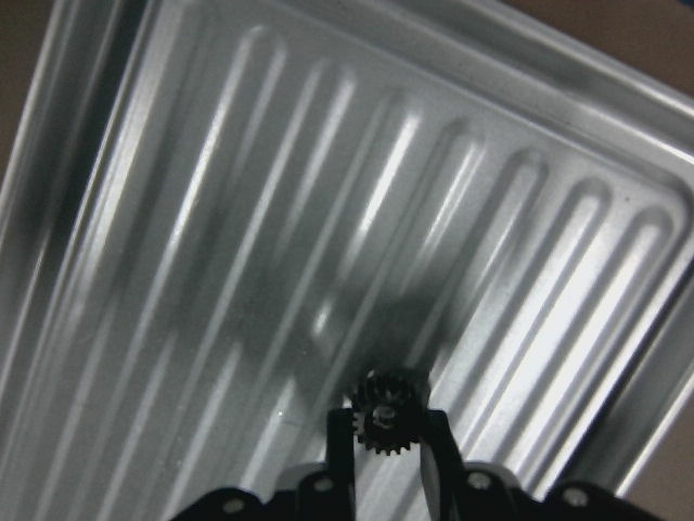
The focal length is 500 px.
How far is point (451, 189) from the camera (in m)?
0.142
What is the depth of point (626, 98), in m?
0.131
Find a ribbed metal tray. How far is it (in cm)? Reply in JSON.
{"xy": [323, 192], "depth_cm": 14.3}
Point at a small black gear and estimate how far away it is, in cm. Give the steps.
Pixel: (386, 406)
Endpoints: (382, 450), (390, 373)
Size in the image = sqrt((390 - 382)^2 + (450 - 373)^2) = 77 px
Actual size ≈ 2.2 cm
Distance from the camera = focal length * actual size / size in the image = 500 * 2.2 / 77 = 14.3 cm
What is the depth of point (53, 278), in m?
0.151
